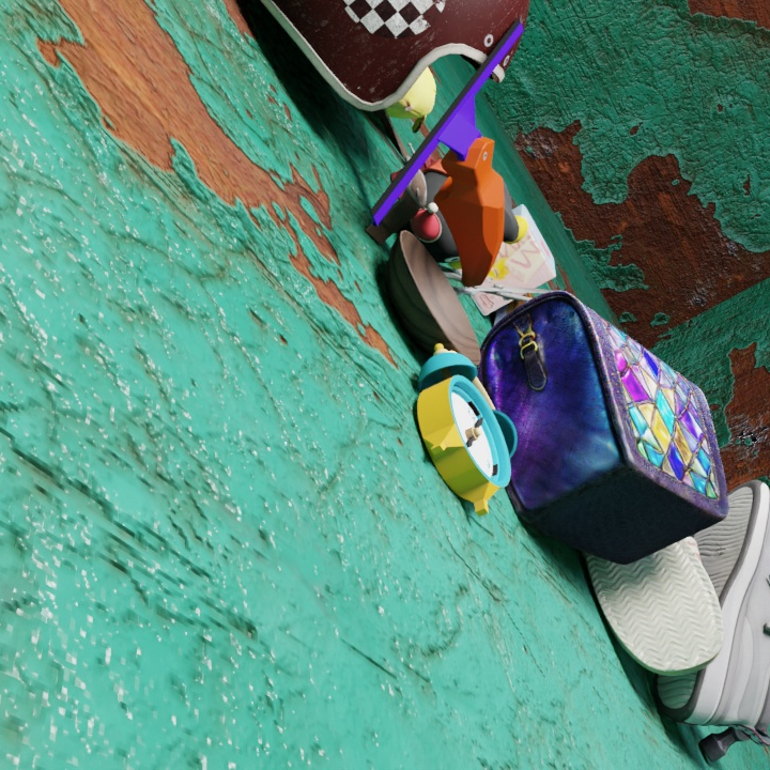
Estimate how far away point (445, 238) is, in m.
0.860
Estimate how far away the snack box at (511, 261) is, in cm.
110.6
